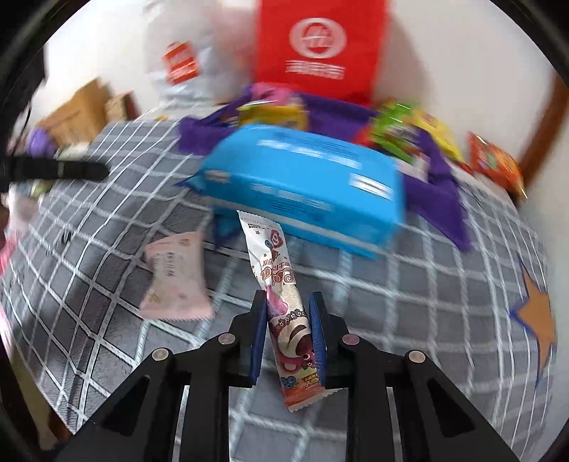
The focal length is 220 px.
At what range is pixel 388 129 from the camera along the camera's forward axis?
198 mm

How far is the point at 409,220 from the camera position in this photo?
0.681 feet

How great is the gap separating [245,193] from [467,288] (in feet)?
0.738

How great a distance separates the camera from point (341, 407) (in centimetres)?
10.7

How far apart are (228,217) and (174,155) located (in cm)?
15.1

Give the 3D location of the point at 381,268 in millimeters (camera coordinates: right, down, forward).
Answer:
(77, 22, 172)

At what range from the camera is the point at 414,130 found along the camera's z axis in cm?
20.4

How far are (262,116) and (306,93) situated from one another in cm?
19.7

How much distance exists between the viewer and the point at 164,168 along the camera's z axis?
9.41 inches

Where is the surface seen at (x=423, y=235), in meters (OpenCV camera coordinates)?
(0.140, -0.007, 0.197)

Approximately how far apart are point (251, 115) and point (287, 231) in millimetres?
133

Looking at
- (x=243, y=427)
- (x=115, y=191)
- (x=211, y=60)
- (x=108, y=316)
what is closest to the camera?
(x=243, y=427)

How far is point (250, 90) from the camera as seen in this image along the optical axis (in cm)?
33.3

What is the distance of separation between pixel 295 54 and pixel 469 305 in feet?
1.484

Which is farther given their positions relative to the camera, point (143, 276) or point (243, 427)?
point (143, 276)

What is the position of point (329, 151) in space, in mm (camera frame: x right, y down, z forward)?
(33, -73, 166)

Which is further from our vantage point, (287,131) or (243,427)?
(287,131)

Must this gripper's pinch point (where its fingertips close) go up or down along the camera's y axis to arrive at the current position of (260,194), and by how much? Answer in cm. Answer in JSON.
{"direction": "up", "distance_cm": 7.1}

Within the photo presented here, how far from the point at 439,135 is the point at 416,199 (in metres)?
0.247

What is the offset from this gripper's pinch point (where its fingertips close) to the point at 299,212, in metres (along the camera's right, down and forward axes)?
(0.007, -0.058, 0.030)

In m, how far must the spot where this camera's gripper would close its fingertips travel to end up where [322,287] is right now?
0.038

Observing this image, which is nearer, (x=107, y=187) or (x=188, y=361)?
(x=188, y=361)

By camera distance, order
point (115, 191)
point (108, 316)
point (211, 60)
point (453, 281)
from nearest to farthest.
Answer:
1. point (108, 316)
2. point (453, 281)
3. point (115, 191)
4. point (211, 60)

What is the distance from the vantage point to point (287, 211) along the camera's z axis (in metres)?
0.163

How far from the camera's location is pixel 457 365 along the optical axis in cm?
11.6

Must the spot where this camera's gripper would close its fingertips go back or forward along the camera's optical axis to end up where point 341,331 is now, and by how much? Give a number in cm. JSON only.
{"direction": "back", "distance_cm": 4.2}

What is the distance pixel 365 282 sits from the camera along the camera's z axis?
163 mm
